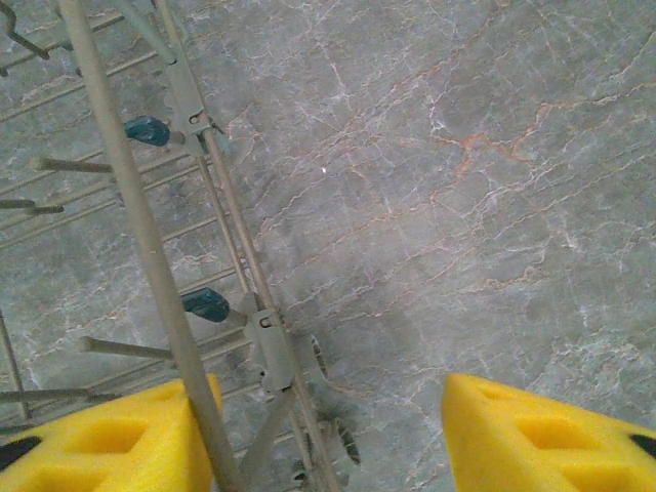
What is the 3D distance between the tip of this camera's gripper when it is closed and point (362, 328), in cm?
14.0

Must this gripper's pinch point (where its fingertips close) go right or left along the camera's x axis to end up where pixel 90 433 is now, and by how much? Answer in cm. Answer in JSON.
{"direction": "left", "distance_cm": 4.2}

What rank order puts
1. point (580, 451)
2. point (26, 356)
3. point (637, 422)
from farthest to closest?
point (26, 356) → point (637, 422) → point (580, 451)

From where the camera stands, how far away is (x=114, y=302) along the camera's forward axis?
243 millimetres

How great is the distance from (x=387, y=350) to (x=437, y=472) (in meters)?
0.072

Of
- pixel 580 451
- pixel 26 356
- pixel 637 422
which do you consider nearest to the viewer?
pixel 580 451

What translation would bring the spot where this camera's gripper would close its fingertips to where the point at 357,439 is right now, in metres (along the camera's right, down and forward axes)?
(0.014, 0.076, 0.133)

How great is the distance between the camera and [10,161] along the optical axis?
25.6 centimetres

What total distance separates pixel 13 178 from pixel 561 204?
1.109 feet

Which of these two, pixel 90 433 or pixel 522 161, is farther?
pixel 522 161

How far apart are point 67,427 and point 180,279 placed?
0.594ft

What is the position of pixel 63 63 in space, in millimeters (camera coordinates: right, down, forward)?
(-176, -117, 259)

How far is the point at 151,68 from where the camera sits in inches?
10.03

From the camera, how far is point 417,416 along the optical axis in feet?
0.738

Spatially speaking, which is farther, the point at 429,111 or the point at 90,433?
the point at 429,111

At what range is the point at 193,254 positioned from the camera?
242 millimetres

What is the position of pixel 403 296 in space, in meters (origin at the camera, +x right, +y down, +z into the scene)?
(0.041, 0.031, 0.231)

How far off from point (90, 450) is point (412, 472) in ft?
0.653

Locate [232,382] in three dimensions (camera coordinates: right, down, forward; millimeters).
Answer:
(-59, 82, 234)

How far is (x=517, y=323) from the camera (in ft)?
0.740

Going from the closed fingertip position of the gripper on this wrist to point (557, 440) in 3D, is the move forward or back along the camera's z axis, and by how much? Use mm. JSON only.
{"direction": "back", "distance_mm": 22}

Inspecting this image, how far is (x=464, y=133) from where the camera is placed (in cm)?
23.7

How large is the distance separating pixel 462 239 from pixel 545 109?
93 mm

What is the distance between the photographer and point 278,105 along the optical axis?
0.247 meters

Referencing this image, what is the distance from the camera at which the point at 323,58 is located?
247 millimetres

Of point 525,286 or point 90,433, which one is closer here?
point 90,433

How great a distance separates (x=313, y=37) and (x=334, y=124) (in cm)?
5.9
